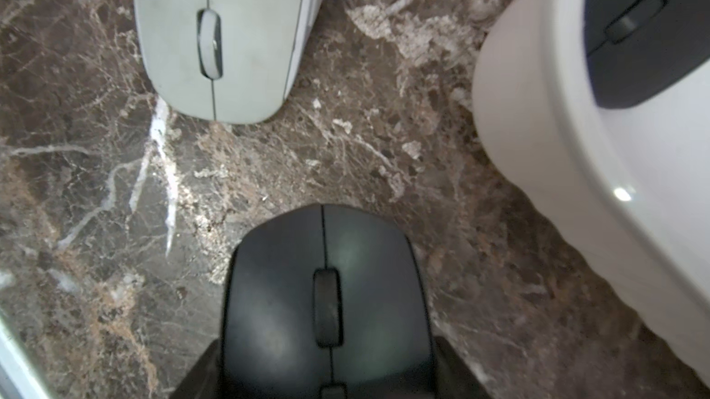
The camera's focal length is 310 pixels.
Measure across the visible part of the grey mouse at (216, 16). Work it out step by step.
Physical span ~ 6.2 cm
Endpoints: (134, 16), (316, 16)
Span in the image = 316 - 134 = 182 px
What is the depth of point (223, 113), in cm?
11.2
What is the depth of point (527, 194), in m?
0.117
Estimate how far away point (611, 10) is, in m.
0.102
